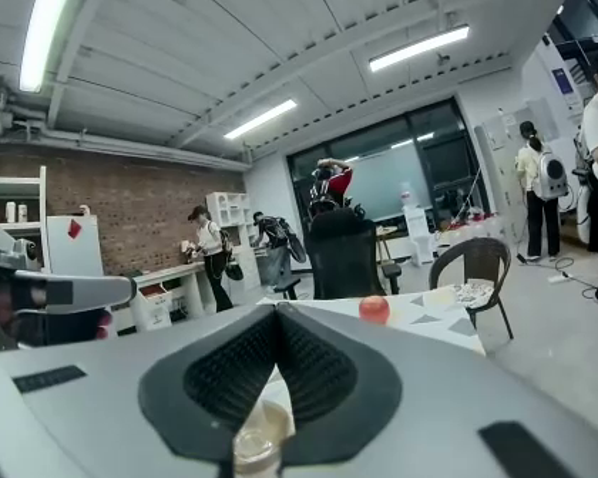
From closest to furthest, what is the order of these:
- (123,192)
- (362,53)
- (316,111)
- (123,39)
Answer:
(123,39) → (362,53) → (123,192) → (316,111)

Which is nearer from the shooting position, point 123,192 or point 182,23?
point 182,23

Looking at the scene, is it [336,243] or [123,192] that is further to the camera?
[123,192]

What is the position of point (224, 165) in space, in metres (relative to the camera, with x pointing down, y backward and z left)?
(-1.412, -3.855, 1.457)

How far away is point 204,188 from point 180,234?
41.11 inches

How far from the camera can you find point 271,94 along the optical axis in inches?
101.45

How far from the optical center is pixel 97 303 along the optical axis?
0.13 metres

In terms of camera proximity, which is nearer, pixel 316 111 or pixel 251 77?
pixel 251 77

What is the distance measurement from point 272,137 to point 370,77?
2.26 m

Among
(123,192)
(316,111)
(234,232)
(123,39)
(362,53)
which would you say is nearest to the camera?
(123,39)

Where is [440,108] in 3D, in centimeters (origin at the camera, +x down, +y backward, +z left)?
(-226.4, -317.7, -270.0)

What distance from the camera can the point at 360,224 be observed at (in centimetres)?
142.3

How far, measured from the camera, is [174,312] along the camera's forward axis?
287.3 cm

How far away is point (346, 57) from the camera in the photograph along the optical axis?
6.871 feet

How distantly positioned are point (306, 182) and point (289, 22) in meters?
3.20

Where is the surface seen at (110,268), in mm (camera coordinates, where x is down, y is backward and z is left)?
(489, -2247, 2439)

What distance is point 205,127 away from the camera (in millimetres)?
2664

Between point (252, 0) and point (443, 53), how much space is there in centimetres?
284.6

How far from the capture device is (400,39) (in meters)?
1.82

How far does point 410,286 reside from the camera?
8.154 ft

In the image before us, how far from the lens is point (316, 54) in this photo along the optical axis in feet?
5.92

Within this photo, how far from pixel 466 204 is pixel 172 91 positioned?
4.79 meters

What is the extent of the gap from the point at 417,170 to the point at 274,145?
2912 mm
